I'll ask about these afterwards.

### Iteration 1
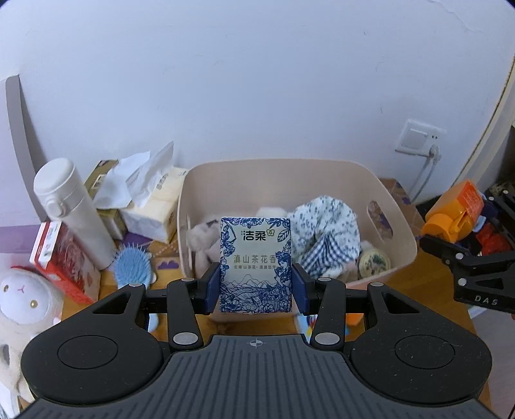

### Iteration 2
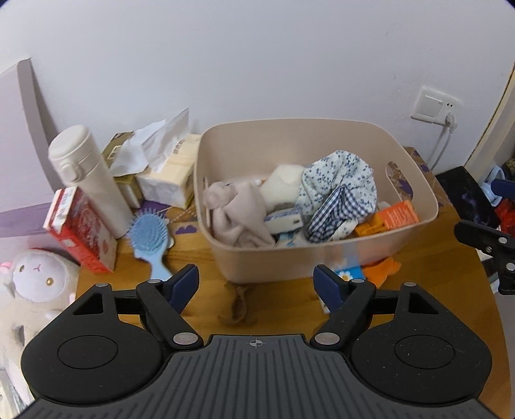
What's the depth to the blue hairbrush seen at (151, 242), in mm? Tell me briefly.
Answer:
311 mm from the camera.
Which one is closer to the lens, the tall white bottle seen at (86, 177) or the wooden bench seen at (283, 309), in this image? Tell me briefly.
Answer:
Looks like the tall white bottle.
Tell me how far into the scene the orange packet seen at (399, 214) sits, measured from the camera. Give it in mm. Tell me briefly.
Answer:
Close to 247 mm.
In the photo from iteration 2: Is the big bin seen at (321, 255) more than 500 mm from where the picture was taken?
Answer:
No.
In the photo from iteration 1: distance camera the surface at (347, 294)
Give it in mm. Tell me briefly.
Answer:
That's 94 mm.
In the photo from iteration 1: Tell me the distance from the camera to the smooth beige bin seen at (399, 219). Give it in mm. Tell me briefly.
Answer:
Roughly 309 mm from the viewpoint.
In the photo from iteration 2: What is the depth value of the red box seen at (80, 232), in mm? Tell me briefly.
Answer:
Around 229 mm.
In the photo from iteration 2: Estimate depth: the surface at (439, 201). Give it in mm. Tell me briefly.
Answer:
The camera is 414 mm from the surface at (439, 201).
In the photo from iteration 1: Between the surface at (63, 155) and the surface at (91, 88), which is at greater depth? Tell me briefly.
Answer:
The farther one is the surface at (63, 155).
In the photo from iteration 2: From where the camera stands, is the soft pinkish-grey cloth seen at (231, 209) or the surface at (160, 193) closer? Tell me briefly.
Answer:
That's the soft pinkish-grey cloth seen at (231, 209).
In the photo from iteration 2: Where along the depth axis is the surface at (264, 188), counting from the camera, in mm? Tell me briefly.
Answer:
Depth: 366 mm.
